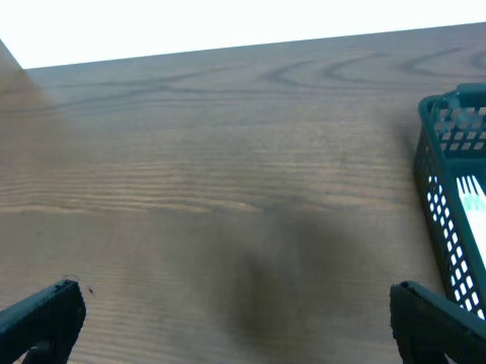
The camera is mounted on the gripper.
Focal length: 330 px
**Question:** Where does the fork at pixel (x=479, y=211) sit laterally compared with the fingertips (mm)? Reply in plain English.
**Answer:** It's 250 millimetres to the right.

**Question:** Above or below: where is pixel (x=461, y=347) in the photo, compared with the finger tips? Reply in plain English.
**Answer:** In the photo, pixel (x=461, y=347) is below the finger tips.

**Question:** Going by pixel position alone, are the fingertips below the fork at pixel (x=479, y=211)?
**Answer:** Yes.

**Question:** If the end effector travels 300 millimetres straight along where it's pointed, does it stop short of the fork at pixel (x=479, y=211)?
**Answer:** No.

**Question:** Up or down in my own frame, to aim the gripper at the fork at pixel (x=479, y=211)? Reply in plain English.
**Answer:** Shift down.

